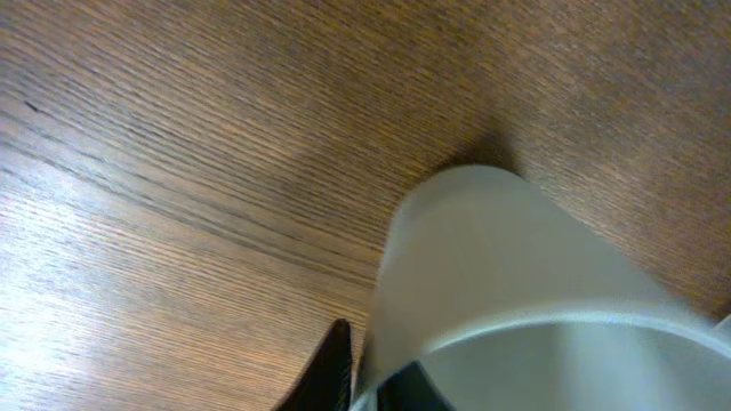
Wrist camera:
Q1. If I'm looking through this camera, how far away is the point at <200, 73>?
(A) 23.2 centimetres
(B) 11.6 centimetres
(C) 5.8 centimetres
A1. (B) 11.6 centimetres

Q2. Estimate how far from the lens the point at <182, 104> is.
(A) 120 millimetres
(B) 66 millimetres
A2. (A) 120 millimetres

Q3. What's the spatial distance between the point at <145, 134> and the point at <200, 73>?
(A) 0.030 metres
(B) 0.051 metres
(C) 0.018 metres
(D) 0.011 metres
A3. (A) 0.030 metres

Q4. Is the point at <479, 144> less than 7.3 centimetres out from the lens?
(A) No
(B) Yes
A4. (A) No

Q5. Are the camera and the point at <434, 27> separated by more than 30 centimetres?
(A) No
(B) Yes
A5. (A) No

